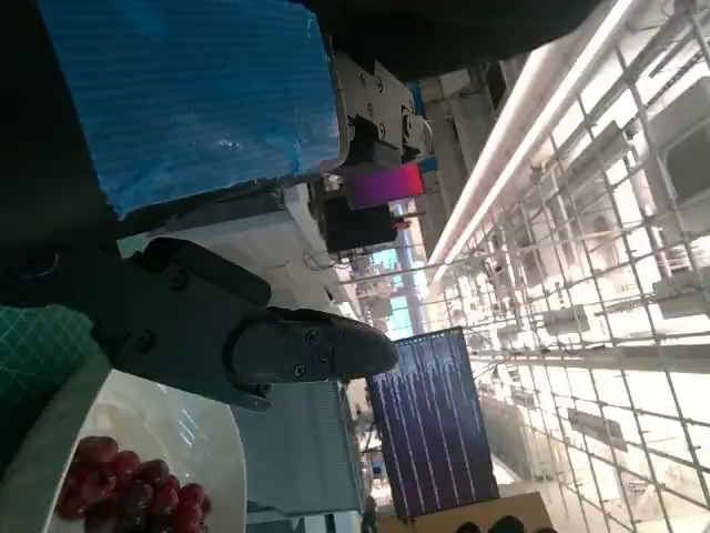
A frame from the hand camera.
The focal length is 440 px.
Q1. Given 70 centimetres, is point (192, 476) nearer the camera than that? Reply YES or NO.
A1. YES

Q2. Given 40 centimetres, is point (51, 330) nearer the camera than that? Reply YES or NO.
A2. YES

Q3. Given 200 centimetres, is point (303, 481) nearer the camera than that? Reply YES or NO.
A3. YES

Q4. Given 100 centimetres, is point (369, 194) nearer the camera than that? Reply YES or NO.
A4. NO

Q5. Given 69 centimetres, is point (466, 372) nearer the camera than that? Reply YES or NO.
A5. NO

Q6. Given 70 centimetres, is point (201, 478) nearer the camera than that? Reply YES or NO.
A6. YES

